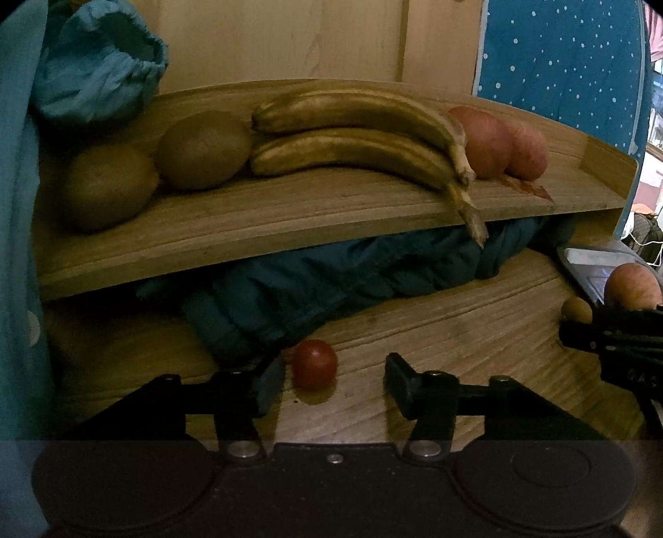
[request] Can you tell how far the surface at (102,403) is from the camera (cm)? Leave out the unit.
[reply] 13.1
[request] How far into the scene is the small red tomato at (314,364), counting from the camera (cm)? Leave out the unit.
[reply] 14.8
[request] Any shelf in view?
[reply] Yes
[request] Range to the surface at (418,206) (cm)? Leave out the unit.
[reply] 18.4
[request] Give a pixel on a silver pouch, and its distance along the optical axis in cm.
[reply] Silver pouch not visible
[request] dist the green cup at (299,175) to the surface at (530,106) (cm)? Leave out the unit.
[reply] No green cup visible
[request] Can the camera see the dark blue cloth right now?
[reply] Yes
